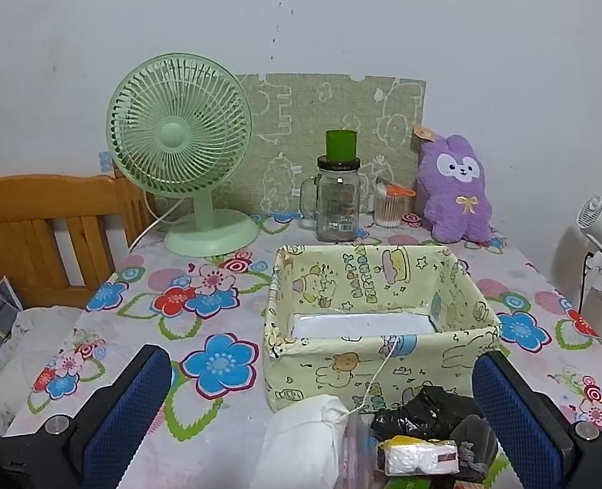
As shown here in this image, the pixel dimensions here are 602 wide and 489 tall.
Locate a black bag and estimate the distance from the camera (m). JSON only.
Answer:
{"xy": [425, 412], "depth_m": 0.254}

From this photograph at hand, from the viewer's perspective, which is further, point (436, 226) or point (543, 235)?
point (543, 235)

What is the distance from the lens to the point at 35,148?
0.661 metres

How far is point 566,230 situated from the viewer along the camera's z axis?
2.556 feet

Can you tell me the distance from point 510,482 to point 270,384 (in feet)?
0.735

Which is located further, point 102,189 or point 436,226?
point 102,189

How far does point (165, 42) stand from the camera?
0.593 m

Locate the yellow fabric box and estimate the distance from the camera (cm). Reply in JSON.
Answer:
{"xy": [377, 322], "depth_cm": 40.4}

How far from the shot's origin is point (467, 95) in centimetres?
64.5

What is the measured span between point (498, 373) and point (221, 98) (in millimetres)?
457

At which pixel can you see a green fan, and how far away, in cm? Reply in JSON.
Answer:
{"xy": [181, 133], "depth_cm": 45.2}

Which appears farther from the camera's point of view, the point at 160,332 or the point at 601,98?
the point at 601,98

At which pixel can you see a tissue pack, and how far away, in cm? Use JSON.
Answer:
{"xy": [419, 457], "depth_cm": 19.3}

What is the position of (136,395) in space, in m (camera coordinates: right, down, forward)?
(-0.045, 0.041, 0.085)

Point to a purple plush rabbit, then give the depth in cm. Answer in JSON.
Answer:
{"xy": [456, 189], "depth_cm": 60.7}

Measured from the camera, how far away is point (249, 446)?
27.7 cm

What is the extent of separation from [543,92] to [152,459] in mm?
933

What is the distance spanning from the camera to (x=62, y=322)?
53.3 centimetres

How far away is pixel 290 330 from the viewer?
38.7 centimetres

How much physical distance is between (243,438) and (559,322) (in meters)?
0.423

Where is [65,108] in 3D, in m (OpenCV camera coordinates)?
(-0.517, -0.293, 0.631)

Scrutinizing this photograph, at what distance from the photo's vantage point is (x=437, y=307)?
0.388m

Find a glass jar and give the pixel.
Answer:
(338, 200)
